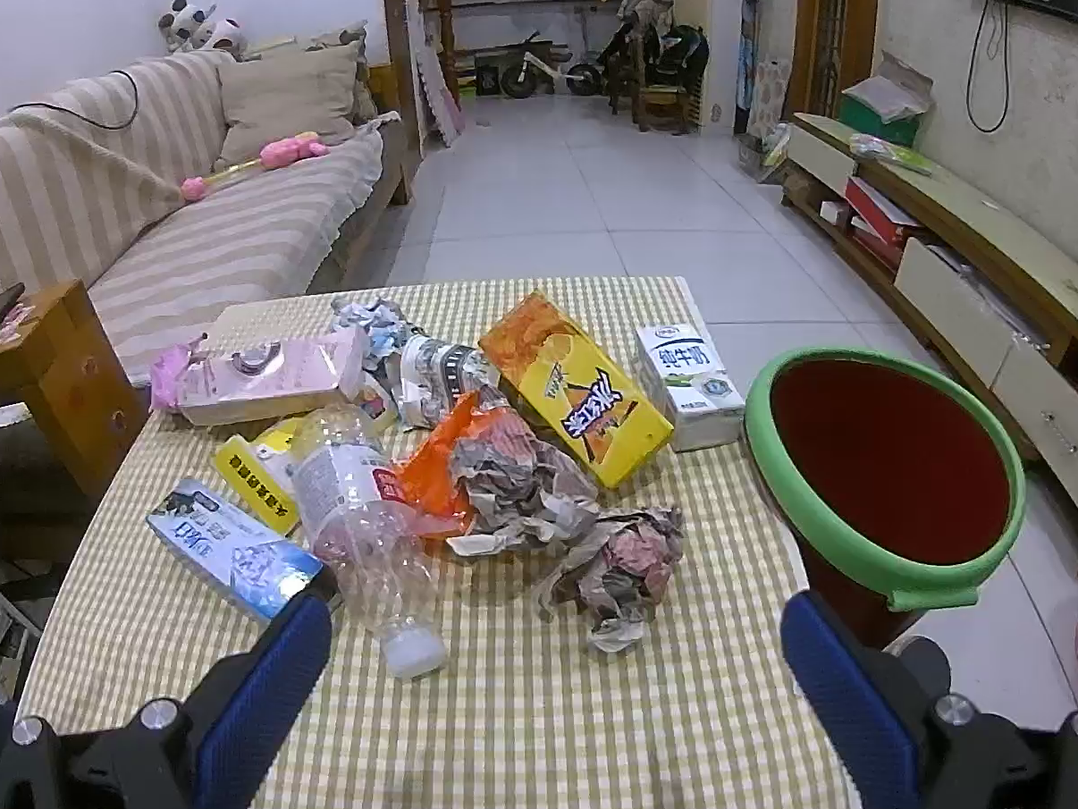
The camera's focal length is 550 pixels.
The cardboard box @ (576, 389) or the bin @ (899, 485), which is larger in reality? bin
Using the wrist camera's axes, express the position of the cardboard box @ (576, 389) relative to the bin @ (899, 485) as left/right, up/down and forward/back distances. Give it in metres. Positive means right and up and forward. -0.326, 0.077, -0.116
